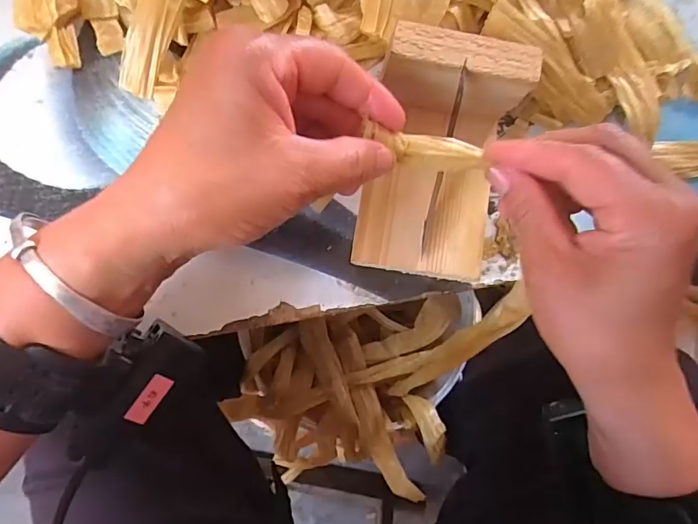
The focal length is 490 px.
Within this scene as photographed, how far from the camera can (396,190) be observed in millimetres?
279

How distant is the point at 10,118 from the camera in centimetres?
27.9

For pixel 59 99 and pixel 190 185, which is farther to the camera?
pixel 59 99

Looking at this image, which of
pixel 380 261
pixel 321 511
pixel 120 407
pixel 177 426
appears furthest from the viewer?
pixel 321 511

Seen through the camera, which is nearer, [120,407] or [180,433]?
[120,407]

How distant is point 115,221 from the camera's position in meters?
0.173

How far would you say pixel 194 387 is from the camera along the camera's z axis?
36.3 centimetres

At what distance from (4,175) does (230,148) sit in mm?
182

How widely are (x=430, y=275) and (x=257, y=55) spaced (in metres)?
0.150

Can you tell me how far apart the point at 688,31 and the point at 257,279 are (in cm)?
31.8

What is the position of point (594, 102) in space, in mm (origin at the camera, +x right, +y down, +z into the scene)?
(146, -95, 290)

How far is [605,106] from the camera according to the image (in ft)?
0.956

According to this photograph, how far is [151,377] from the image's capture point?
23.1 cm

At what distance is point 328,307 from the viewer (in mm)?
278

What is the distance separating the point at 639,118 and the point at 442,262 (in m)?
0.144

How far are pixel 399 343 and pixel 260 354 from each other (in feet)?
0.485

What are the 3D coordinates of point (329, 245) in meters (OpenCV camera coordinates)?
(-0.011, -0.010, 0.283)

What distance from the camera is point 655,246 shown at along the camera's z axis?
180 millimetres

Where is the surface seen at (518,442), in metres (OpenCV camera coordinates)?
(0.141, 0.151, 0.407)

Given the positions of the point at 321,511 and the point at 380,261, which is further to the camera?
the point at 321,511

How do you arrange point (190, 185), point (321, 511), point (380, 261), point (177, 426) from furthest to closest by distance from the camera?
point (321, 511) → point (177, 426) → point (380, 261) → point (190, 185)

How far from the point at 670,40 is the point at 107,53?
343mm

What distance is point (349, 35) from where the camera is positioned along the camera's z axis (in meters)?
0.282
